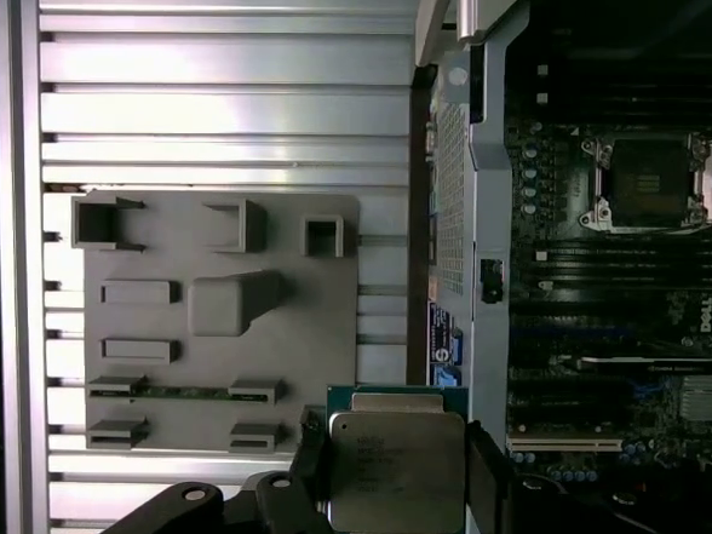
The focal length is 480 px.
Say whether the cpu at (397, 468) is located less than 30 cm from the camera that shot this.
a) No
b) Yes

b) Yes

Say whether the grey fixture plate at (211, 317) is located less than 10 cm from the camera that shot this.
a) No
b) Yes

a) No

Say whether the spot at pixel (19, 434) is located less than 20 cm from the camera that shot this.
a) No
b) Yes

a) No

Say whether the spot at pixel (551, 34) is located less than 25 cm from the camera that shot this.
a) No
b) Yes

a) No

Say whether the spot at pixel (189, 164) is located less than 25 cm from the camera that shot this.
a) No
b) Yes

a) No

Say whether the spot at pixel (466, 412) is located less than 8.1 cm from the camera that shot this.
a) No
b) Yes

a) No

